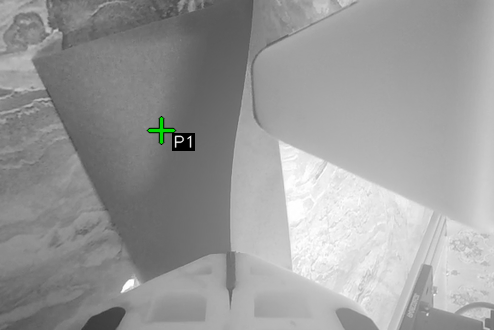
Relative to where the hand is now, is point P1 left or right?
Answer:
left
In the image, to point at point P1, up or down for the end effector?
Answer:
up
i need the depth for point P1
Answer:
around 9.7 cm
